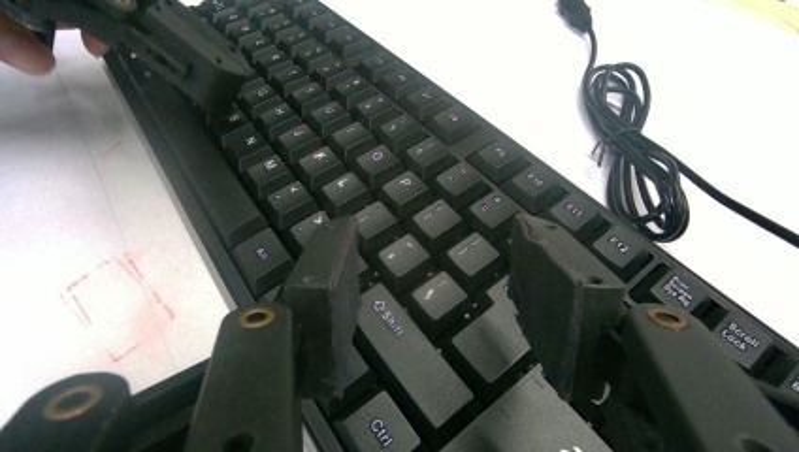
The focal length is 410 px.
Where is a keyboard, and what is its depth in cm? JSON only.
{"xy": [345, 138], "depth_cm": 17.5}
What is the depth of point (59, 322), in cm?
14.8
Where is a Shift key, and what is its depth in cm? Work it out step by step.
Pixel: (430, 392)
Opposite edges: (387, 381), (432, 344)
Span in the image = sqrt((432 - 387)**2 + (381 - 344)**2) = 58 px
True span ~ 1.7 cm
Depth = focal length * true span / span in the image = 410 * 1.7 / 58 = 12.0 cm
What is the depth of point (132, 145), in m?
0.204
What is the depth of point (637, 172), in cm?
17.7
